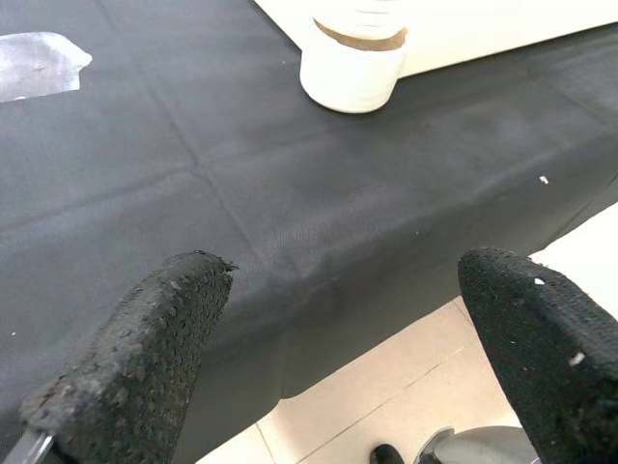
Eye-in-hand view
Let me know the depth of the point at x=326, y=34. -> 7.7 in.
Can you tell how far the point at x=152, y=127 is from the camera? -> 7.7 in.
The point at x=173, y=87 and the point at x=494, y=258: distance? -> 7.5 in.
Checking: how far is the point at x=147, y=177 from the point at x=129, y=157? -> 0.6 in.
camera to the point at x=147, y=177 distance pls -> 7.0 in.
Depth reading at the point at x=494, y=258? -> 3.5 in.
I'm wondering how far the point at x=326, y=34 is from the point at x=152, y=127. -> 3.9 in.
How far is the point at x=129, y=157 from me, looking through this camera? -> 7.2 in.
